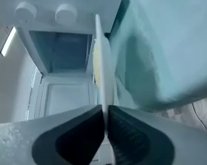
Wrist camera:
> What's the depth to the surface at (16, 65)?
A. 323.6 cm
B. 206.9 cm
A. 323.6 cm
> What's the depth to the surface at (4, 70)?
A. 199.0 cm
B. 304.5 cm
B. 304.5 cm
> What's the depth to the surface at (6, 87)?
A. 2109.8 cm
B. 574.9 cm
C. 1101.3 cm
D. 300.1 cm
D. 300.1 cm
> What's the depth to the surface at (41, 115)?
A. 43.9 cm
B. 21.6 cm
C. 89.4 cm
A. 43.9 cm
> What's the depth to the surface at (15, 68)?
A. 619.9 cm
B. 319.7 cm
B. 319.7 cm
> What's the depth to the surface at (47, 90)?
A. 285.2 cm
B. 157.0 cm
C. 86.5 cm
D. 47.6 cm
D. 47.6 cm
